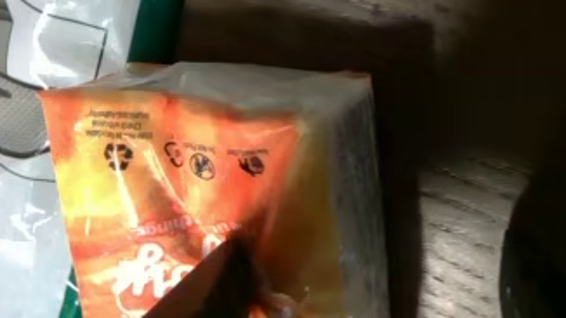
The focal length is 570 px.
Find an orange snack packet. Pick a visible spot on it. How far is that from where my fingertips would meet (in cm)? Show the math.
Where the fingertips would meet: at (360, 286), depth ≈ 9.5 cm
Orange snack packet: at (205, 150), depth ≈ 8.0 cm
Ahead = object depth − fingertip depth = 8.0 − 9.5 = -1.5 cm
Right of the fingertips ≈ -2.2 cm
Down from the fingertips ≈ -2.5 cm
Total distance = √(ahead² + right² + down²) = √((-1.5)² + (-2.2)² + (-2.5)²) = 3.7 cm
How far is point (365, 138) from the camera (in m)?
0.09
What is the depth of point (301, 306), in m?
0.08
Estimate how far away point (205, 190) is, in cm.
8.2
